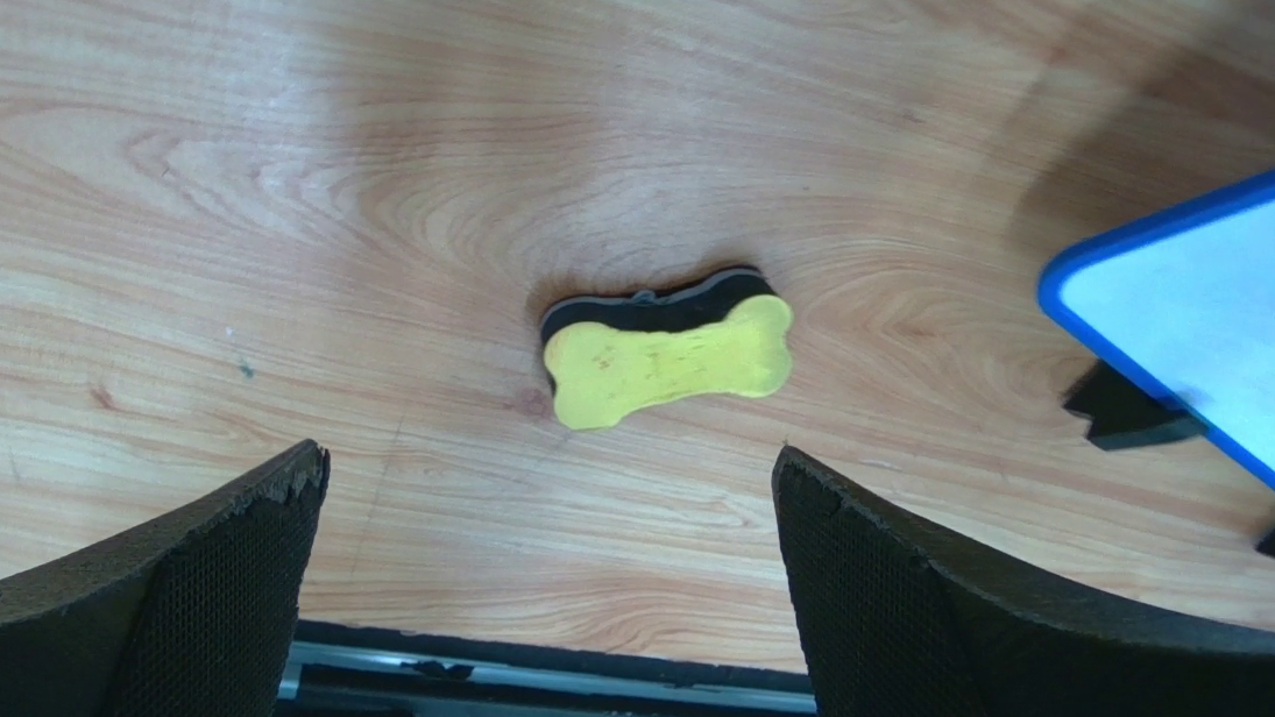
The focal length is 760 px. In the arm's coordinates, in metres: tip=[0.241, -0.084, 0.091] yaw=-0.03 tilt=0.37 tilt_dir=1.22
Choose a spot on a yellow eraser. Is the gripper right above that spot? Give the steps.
Yellow eraser: at (647, 349)
Spot straight below the gripper: (515, 283)
Gap right in the picture ~ 0.036 m
Gap up in the picture ~ -0.014 m
Picture right, in the arm's axes = (cos(yaw), sin(yaw)) = (cos(-0.03), sin(-0.03)) = (1.000, -0.030)
Picture up, in the arm's axes = (-sin(yaw), cos(yaw)) = (0.030, 1.000)
Move = gap right * picture right + gap up * picture up = 0.036 * (1.000, -0.030) + (-0.014) * (0.030, 1.000) = (0.036, -0.015) m
New position = tip + move = (0.241, -0.084) + (0.036, -0.015) = (0.277, -0.099) m
Length of the move = sqrt(0.036**2 + (-0.015)**2) = 0.039 m
Lined up (within 0.02 m)? 0.039 >= 0.02, so no
